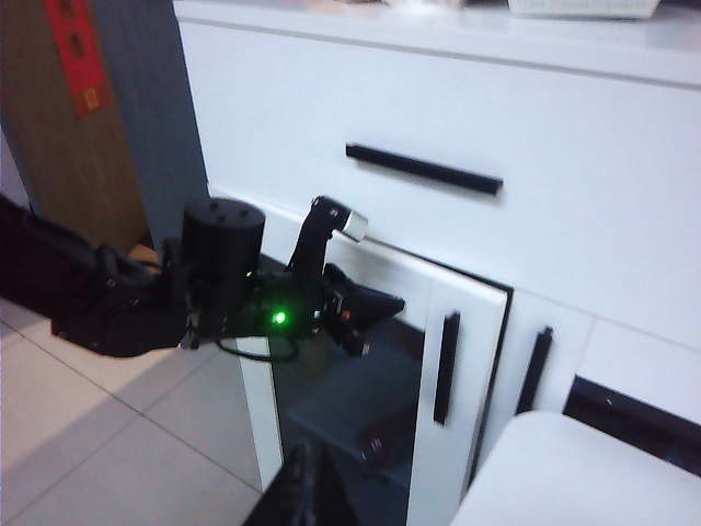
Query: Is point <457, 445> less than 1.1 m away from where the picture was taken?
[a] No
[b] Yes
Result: [b] Yes
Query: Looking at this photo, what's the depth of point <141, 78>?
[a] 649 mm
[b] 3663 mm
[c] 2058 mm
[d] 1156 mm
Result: [d] 1156 mm
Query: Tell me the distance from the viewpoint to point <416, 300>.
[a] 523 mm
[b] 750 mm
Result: [a] 523 mm
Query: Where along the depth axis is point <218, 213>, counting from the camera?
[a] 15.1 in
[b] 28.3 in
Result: [a] 15.1 in
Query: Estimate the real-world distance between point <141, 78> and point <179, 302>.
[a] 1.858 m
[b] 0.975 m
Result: [b] 0.975 m
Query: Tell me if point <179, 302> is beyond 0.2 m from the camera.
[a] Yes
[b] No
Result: [a] Yes
